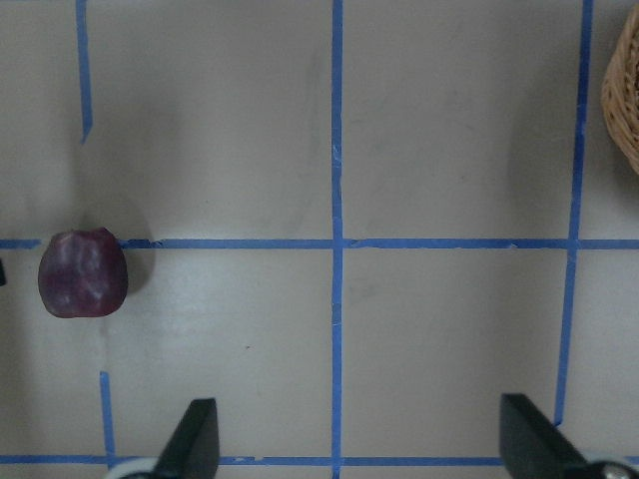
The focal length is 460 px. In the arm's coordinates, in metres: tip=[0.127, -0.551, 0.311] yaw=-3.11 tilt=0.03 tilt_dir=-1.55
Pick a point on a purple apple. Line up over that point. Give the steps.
Purple apple: pixel (83, 279)
Going straight down, the gripper lands at: (334, 270)
Offset right in the image ≈ -0.226 m
Offset up in the image ≈ 0.005 m
Image right, in the arm's axes = (cos(yaw), sin(yaw)) = (cos(-3.11), sin(-3.11)) = (-1.000, -0.032)
Image up, in the arm's axes = (-sin(yaw), cos(yaw)) = (0.032, -1.000)
Move = offset right · image right + offset up · image up = -0.226 · (-1.000, -0.032) + 0.005 · (0.032, -1.000) = (0.226, 0.002) m
Goal = tip + move = (0.127, -0.551) + (0.226, 0.002) = (0.353, -0.549) m
Distance to move = √(0.226² + 0.002²) = 0.226 m
Lined up before the move (within 0.02 m)? 0.226 ≥ 0.02, so no
